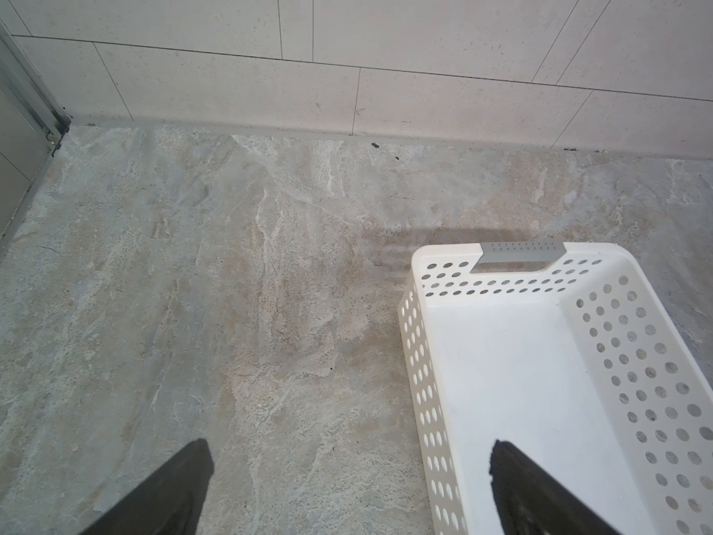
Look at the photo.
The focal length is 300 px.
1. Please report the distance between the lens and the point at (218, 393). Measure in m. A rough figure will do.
0.25m.
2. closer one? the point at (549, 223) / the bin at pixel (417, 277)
The bin at pixel (417, 277).
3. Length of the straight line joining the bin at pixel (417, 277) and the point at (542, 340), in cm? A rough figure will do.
17cm.
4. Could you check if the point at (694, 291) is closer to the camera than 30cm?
No.
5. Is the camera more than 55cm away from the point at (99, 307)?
No.
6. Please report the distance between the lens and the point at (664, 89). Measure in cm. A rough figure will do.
41cm.
